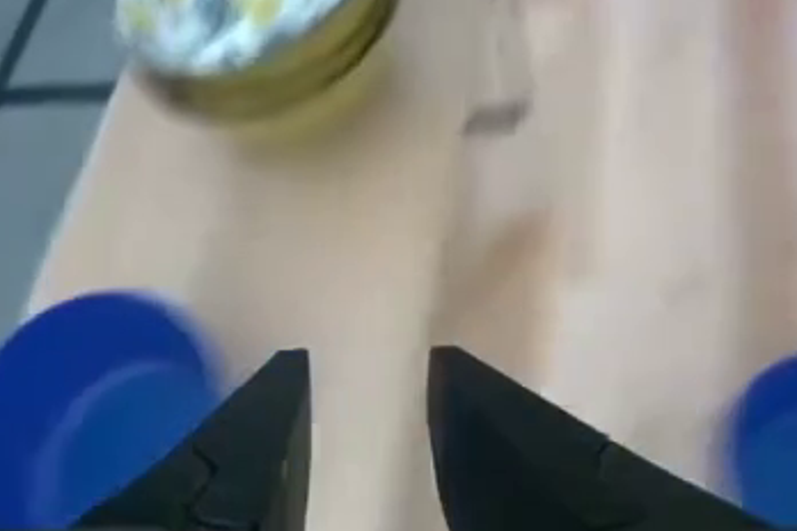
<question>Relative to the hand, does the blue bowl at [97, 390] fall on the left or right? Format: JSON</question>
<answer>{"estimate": "left"}</answer>
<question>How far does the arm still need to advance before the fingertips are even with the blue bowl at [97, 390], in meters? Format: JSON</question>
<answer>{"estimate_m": 0.193}</answer>
